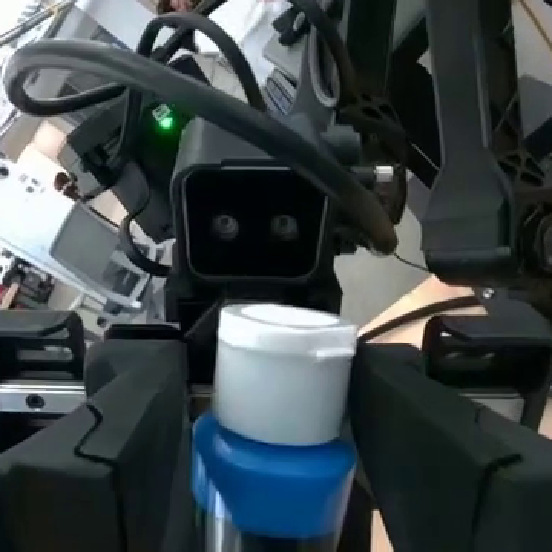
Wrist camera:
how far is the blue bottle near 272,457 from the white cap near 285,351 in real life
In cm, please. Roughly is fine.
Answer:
2 cm
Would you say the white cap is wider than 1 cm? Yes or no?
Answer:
Yes.
